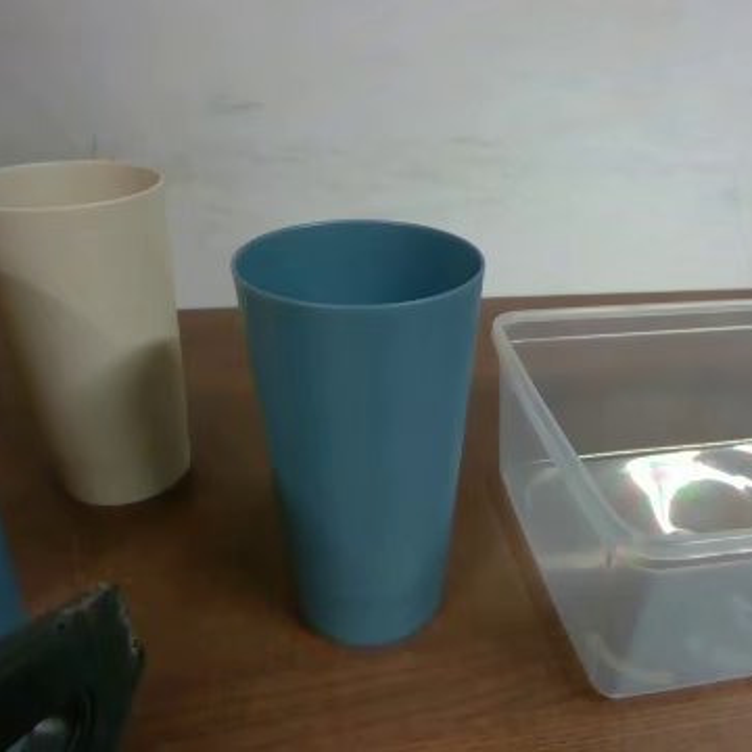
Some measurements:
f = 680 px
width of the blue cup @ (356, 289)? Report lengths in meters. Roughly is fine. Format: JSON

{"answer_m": 0.07}

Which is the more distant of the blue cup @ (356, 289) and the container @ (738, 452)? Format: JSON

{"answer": "container"}

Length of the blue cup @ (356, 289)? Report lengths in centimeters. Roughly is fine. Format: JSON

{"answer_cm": 17}

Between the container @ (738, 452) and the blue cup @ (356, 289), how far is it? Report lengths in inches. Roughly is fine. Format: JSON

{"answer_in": 11}

